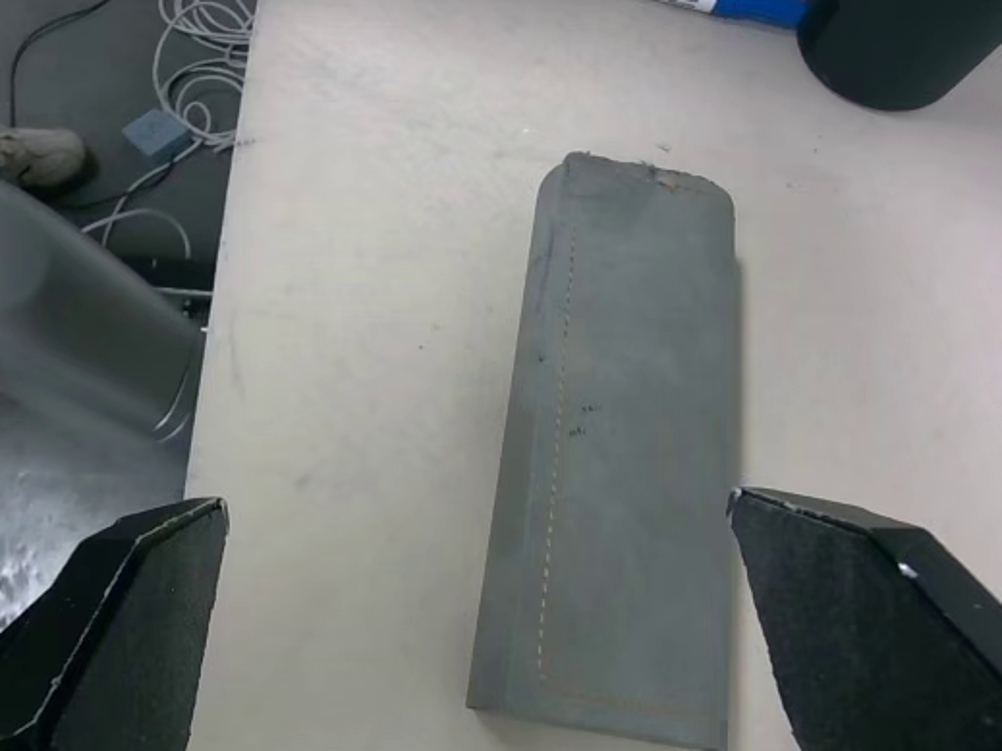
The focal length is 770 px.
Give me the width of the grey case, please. 6 centimeters.
